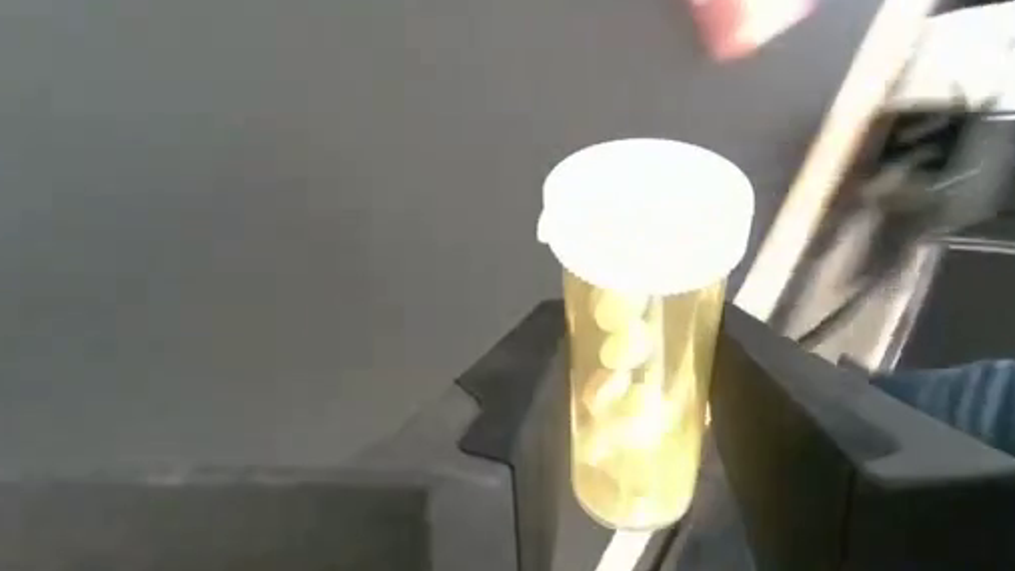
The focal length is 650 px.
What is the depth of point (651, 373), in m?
0.086
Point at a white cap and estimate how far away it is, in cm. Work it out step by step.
Position in the image: (647, 197)
Endpoints: (545, 201), (749, 230)
Size in pixels = √((749 - 545)² + (230 - 201)²) = 206 px
True size ≈ 2.7 cm
Depth = focal length · true size / size in pixels = 650 · 2.7 / 206 = 8.5 cm
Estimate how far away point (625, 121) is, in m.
0.198
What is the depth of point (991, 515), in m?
0.040
